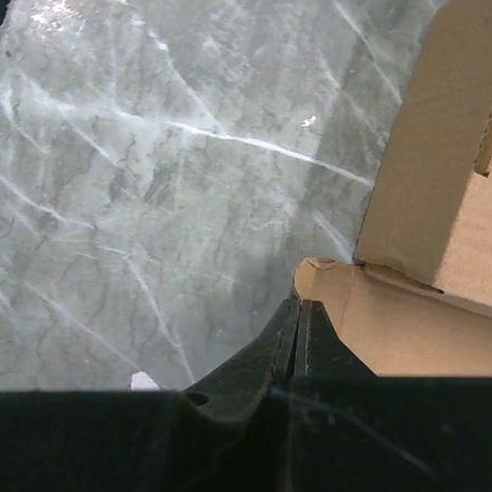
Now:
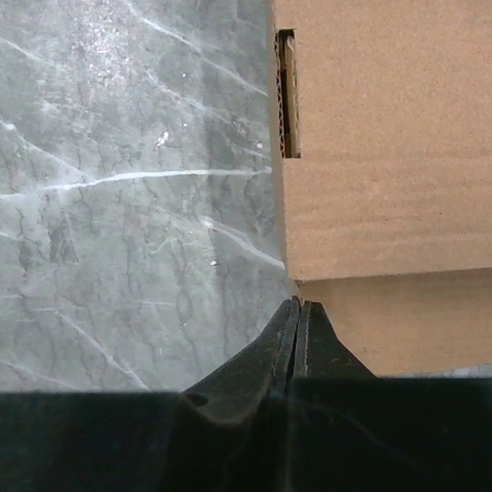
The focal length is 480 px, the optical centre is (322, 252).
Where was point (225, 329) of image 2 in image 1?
hidden
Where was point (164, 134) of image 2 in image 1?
[312, 117]
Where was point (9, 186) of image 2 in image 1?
[133, 106]
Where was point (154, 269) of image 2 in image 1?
[248, 246]
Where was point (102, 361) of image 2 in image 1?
[152, 325]
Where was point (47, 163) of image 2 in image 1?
[185, 99]
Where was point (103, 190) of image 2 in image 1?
[230, 148]
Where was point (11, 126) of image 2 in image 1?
[164, 46]
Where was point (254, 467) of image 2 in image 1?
on the gripper
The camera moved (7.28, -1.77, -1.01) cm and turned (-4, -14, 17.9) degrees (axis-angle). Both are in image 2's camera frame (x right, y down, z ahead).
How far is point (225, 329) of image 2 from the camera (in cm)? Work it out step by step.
In image 1: hidden, so can't triangulate
Depth by eye: about 17.7 cm
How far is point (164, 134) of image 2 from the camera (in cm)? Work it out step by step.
In image 1: (312, 117)
Lens distortion: small
Without the rotation = (312, 117) rotated by (4, 14, -17.9) degrees = (382, 70)
Shift in x = 382 - 164 = 218 px
Pixels from centre = 382 - 322 = 60 px
Depth = (focal length * move right - pixels from centre * move ahead) / shift = (480 * 7.28 - 60 * (-1.01)) / 218 = (3494.4 - (-60.6)) / 218 = 3555 / 218 = 16.3 cm
